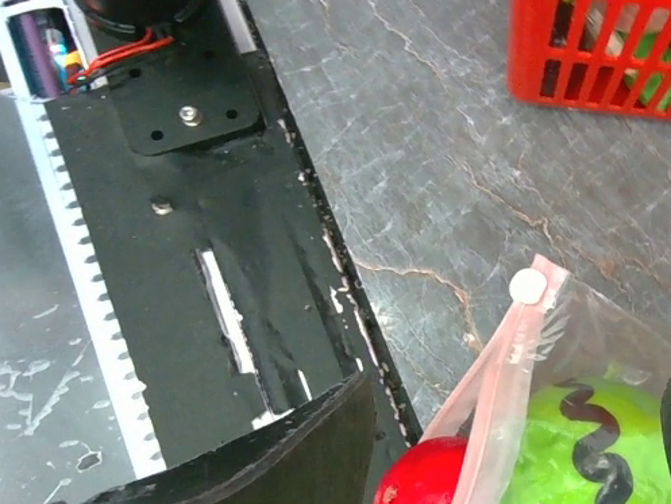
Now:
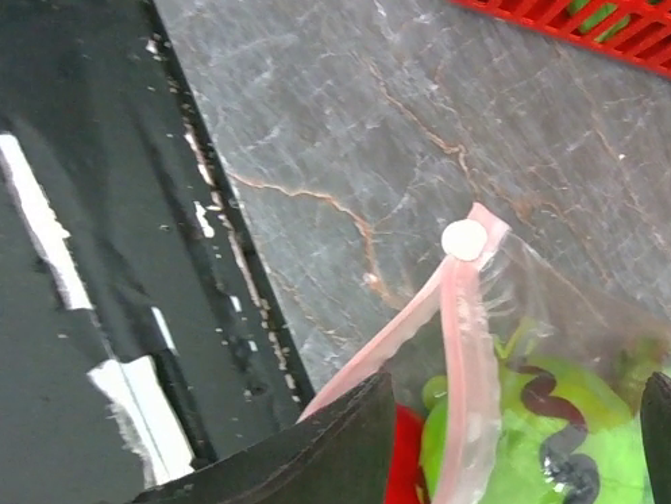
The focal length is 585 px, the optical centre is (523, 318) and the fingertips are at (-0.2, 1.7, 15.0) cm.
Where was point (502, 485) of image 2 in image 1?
[538, 483]
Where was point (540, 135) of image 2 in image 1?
[618, 200]
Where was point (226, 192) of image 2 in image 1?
[352, 276]
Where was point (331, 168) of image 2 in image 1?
[433, 249]
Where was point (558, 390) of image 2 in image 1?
[594, 398]
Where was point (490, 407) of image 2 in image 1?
[517, 411]
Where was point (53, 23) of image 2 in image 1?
[240, 172]
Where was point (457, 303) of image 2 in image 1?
[514, 337]
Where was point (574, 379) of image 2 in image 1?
[617, 392]
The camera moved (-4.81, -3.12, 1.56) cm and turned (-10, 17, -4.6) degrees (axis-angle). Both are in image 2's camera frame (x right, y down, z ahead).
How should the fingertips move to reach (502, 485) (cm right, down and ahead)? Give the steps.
Same point in image 1: (538, 483)
Lens distortion: small
Without the rotation = (538, 483) rotated by (10, -17, 4.6) degrees = (353, 374)
Disparity in x = 353 - 502 = -149 px
Pixels from centre = 353 - 523 = -170 px
Depth = (focal length * move right - pixels from centre * move ahead) / disparity = (585 * (-4.81) - (-170) * 1.56) / (-149) = (-2813.85 - (-265.2)) / (-149) = -2548.65 / (-149) = 17.1 cm
Right of the camera = (x - centre x) * depth / focal length = (502 - 523) * 17.1 / 585 = -0.6 cm
Down from the camera = (y - centre y) * depth / focal length = (485 - 318) * 17.1 / 585 = 4.9 cm
Offset = (right, down, depth) - fingertips = (-0.6, 4.9, 17.1) - (-0.2, 1.7, 15.0) = (-0.4, 3.2, 2.1) cm
Is that point where the fingertips would close? no
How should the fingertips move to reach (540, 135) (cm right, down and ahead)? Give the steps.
Same point in image 1: (618, 200)
Lens distortion: small
Without the rotation = (618, 200) rotated by (10, -17, 4.6) degrees = (457, 91)
Disparity in x = 457 - 540 = -83 px
Pixels from centre = 457 - 523 = -66 px
Depth = (focal length * move right - pixels from centre * move ahead) / disparity = (585 * (-4.81) - (-66) * 1.56) / (-83) = (-2813.85 - (-102.96)) / (-83) = -2710.89 / (-83) = 32.7 cm
Right of the camera = (x - centre x) * depth / focal length = (540 - 523) * 32.7 / 585 = 1.0 cm
Down from the camera = (y - centre y) * depth / focal length = (135 - 318) * 32.7 / 585 = -10.2 cm
Offset = (right, down, depth) - fingertips = (1.0, -10.2, 32.7) - (-0.2, 1.7, 15.0) = (1.2, -11.9, 17.7) cm
Is that point where the fingertips would close? no
